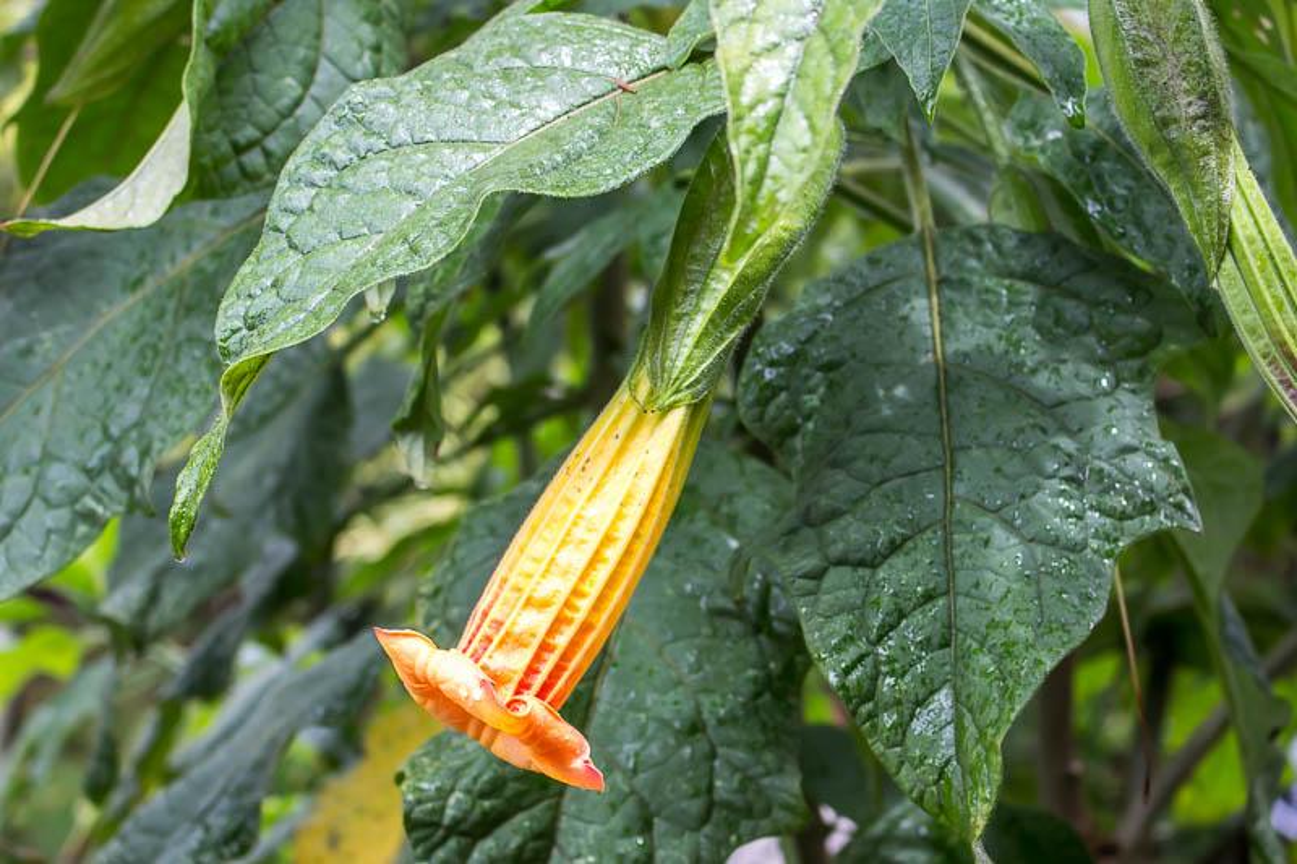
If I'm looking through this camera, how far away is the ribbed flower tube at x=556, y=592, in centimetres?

~59.4 cm.

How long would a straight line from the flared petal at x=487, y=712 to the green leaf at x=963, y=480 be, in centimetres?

~16.0 cm.

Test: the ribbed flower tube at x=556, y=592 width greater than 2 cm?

Yes.

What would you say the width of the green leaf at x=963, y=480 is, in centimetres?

~13.3 cm.

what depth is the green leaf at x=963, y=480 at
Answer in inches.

~25.0 in.

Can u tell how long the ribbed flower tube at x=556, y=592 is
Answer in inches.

~4.0 in.

